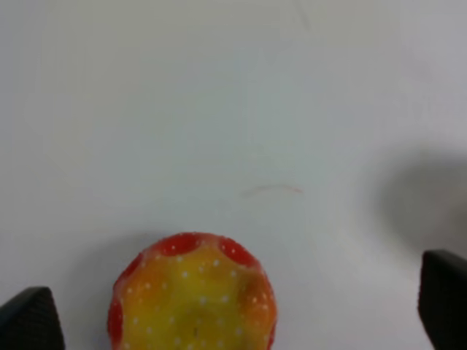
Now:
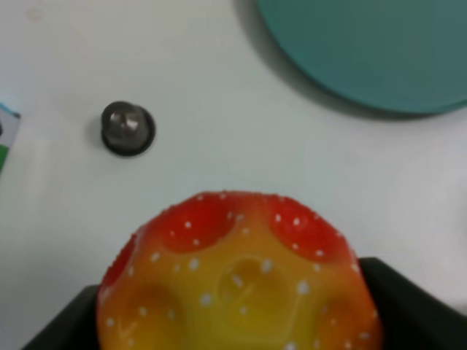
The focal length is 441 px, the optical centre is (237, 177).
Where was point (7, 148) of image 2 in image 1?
out of view
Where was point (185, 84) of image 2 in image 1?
out of view
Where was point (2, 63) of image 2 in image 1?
out of view
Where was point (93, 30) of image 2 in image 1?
out of view
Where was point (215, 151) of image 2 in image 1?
out of view
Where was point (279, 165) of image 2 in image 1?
out of view
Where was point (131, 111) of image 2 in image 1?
out of view
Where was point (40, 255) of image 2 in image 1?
out of view
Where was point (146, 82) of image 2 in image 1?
out of view
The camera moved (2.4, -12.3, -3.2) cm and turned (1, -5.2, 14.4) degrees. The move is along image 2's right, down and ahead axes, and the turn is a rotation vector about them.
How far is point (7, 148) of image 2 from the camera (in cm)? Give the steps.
Same point in image 1: out of view, so can't triangulate
Depth ≈ 27.7 cm
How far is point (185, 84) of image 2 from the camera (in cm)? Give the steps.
Same point in image 1: out of view, so can't triangulate
Depth ≈ 28.7 cm
